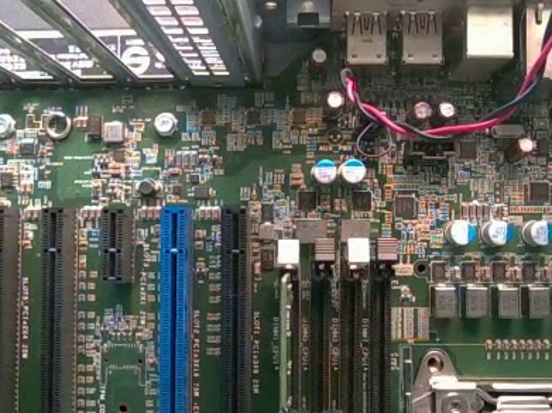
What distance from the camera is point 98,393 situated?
19.3 centimetres

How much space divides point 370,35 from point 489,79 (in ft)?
0.147

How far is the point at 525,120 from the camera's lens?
19.1 cm

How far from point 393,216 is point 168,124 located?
3.33 inches

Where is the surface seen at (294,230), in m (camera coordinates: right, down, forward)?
(0.006, 0.008, 0.193)

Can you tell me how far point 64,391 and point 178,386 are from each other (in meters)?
0.040

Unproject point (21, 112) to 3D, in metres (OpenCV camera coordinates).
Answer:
(-0.091, -0.034, 0.200)

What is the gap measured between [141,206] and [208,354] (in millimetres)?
57

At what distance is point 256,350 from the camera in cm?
19.1

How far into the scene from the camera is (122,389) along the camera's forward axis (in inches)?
7.60

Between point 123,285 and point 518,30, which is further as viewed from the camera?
point 123,285

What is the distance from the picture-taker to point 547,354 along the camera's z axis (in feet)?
0.611

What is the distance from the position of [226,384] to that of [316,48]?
0.118 meters

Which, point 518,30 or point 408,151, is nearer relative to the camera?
point 518,30

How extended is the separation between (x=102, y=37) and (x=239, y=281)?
8.6 centimetres

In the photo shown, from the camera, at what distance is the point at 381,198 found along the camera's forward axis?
0.192 m

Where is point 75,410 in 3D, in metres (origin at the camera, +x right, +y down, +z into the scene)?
(-0.070, 0.071, 0.193)

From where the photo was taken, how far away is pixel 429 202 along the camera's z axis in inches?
7.53

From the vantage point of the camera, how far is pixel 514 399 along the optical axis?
0.181 m

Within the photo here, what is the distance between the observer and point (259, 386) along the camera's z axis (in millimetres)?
191
